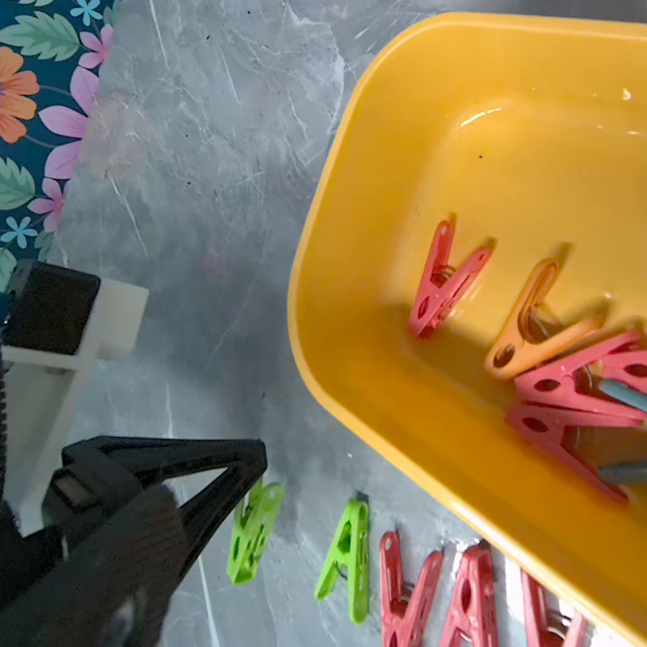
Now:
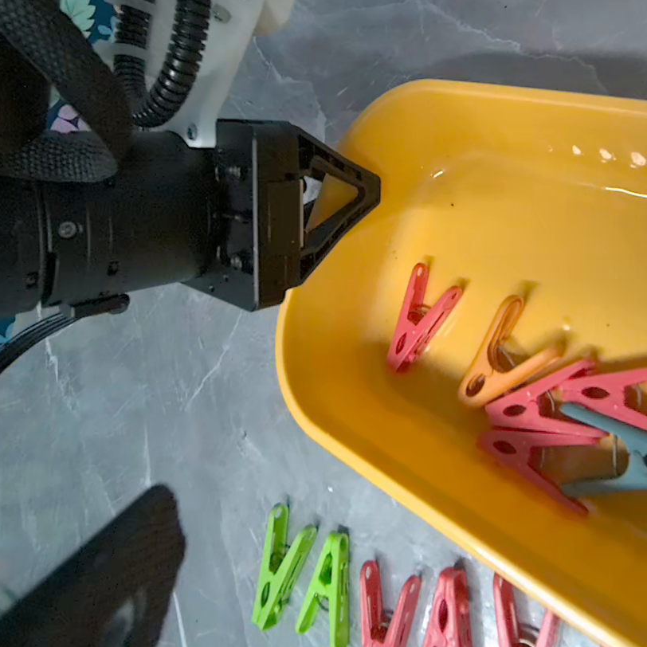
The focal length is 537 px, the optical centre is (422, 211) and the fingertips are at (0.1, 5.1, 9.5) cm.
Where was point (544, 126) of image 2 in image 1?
[586, 64]
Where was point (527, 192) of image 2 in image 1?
[565, 142]
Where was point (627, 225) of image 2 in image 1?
out of view
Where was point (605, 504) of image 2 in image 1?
out of view
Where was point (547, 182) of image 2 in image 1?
[589, 130]
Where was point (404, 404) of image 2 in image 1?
[426, 372]
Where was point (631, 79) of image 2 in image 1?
out of view
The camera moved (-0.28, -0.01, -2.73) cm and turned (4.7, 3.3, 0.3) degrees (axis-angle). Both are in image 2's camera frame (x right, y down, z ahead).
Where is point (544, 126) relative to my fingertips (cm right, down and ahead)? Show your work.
Same point in image 1: (586, 64)
Lens distortion: small, but non-square pixels can throw off triangulation
Depth ~ 24.2 cm
Right of the camera ~ 5.5 cm
Down from the camera ~ -3.6 cm
From the fingertips = (right, down, depth) - fingertips = (5.5, -3.6, 24.2) - (0.1, 5.1, 9.5) = (5.4, -8.7, 14.7) cm
Between the fingers? no
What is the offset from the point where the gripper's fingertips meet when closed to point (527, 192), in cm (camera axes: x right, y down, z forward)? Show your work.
Same point in image 1: (565, 142)
Lens distortion: small
Without the rotation = (565, 142) rotated by (-4.7, -3.3, -0.3) degrees = (531, 186)
Disparity in y = 186 - 192 = -6 px, too small to triangulate
Depth ~ 28.3 cm
Right of the camera = (x - centre x) * depth / focal length = (527 - 422) * 28.3 / 537 = 5.5 cm
Down from the camera = (y - centre y) * depth / focal length = (192 - 211) * 28.3 / 537 = -1.0 cm
From the fingertips = (right, down, depth) - fingertips = (5.5, -1.0, 28.3) - (0.1, 5.1, 9.5) = (5.4, -6.1, 18.8) cm
Between the fingers? no
